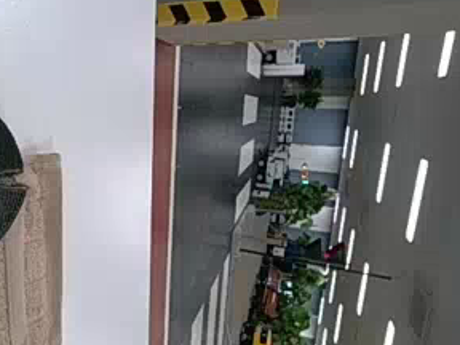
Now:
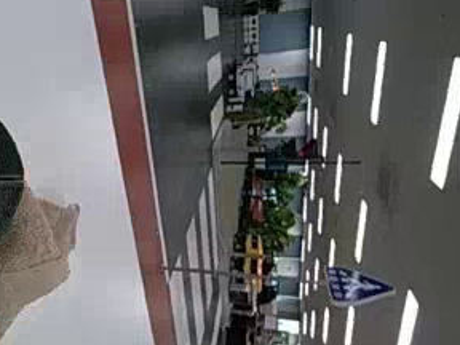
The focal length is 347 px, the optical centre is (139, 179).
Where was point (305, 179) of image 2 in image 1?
[325, 279]
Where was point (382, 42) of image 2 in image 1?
[424, 160]
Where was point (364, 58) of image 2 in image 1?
[403, 169]
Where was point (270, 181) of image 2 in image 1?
[287, 273]
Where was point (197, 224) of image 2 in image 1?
[205, 313]
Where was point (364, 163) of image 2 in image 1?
[395, 280]
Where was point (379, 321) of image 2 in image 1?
out of view
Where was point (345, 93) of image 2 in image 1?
[378, 201]
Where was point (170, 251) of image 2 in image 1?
[171, 340]
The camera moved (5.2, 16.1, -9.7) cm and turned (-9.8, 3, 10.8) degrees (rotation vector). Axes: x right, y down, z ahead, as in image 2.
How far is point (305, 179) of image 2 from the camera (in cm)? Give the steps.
Match in image 1: (325, 279)
Lens distortion: small
Without the rotation = (325, 279) rotated by (9.8, -3, -10.8) degrees = (307, 183)
Parallax in y = 183 − 179 = 4 px, too small to triangulate
Depth by eye ≈ 1292.1 cm
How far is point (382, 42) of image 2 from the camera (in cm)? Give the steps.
Match in image 1: (424, 160)
Lens distortion: too large to triangulate
Depth by eye ≈ 519.0 cm
